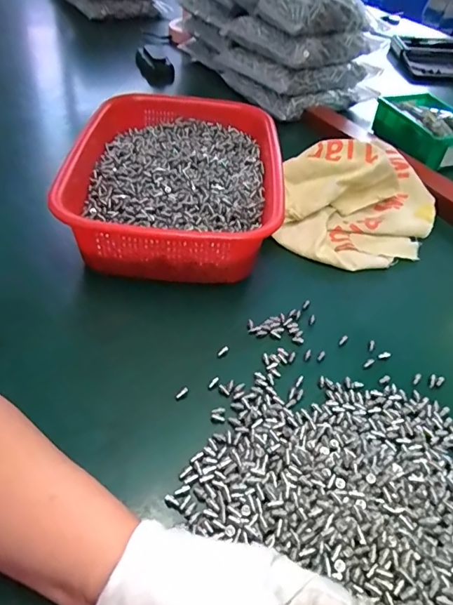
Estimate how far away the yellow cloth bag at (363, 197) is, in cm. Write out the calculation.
Edge pixels: (285, 205), (435, 205)
True span ≈ 17.0 cm
Apparent span = 435 - 285 = 150 px
Focal length ≈ 440 px
Distance = focal length × true span / apparent span = 440 × 17.0 / 150 = 49.9 cm
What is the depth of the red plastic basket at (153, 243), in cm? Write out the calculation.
Edge pixels: (48, 197), (285, 197)
True span ≈ 26.2 cm
Apparent span = 285 - 48 = 237 px
Distance = focal length × true span / apparent span = 440 × 26.2 / 237 = 48.6 cm
